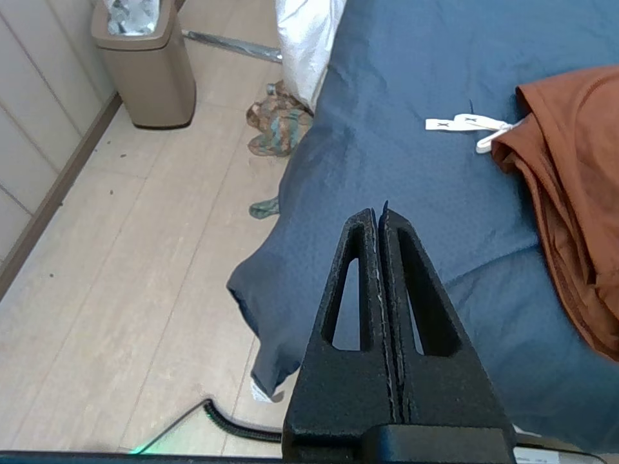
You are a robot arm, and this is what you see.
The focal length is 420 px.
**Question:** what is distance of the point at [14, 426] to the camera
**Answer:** 92.1 cm

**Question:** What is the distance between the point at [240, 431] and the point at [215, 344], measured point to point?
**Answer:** 20.1 cm

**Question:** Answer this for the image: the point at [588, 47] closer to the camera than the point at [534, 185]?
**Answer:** nope

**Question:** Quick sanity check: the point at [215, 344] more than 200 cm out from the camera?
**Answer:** nope

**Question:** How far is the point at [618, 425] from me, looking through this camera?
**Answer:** 44.0 cm

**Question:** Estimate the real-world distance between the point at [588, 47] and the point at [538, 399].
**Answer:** 48.6 cm

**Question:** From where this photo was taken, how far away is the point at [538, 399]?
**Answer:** 43.9 cm

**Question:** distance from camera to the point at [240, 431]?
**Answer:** 90.5 cm

